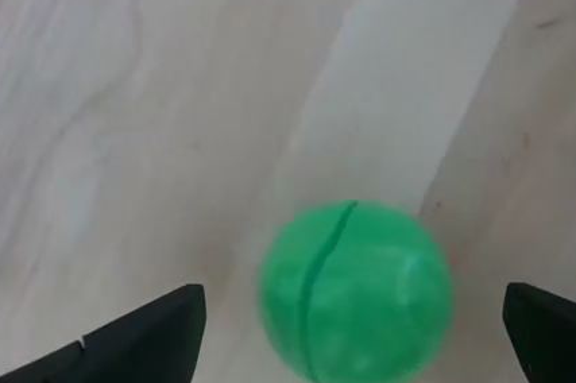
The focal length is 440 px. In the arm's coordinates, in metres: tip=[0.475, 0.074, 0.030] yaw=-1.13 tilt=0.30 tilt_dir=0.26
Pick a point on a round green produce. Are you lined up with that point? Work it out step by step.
Round green produce: at (354, 298)
Going straight down, the gripper lands at: (359, 306)
Error right in the picture ~ -0.004 m
Error up in the picture ~ 0.005 m
Picture right, in the arm's axes = (cos(yaw), sin(yaw)) = (cos(-1.13), sin(-1.13)) = (0.427, -0.904)
Picture up, in the arm's axes = (-sin(yaw), cos(yaw)) = (0.904, 0.427)
Move = error right * picture right + error up * picture up = -0.004 * (0.427, -0.904) + 0.005 * (0.904, 0.427) = (0.003, 0.006) m
Goal = tip + move = (0.475, 0.074) + (0.003, 0.006) = (0.478, 0.080) m
Length of the move = sqrt(0.003**2 + 0.006**2) = 0.007 m
Lined up (within 0.02 m)? 0.007 < 0.02, so yes
